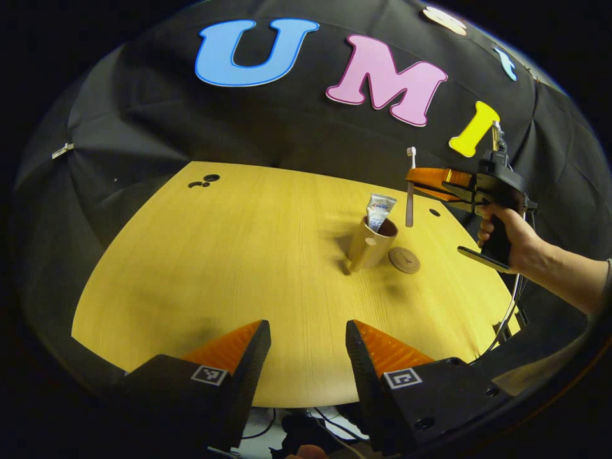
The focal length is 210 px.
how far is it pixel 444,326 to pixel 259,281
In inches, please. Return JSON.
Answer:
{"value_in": 15.7}
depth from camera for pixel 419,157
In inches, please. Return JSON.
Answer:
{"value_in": 24.7}
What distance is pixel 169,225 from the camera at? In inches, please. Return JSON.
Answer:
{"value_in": 15.5}
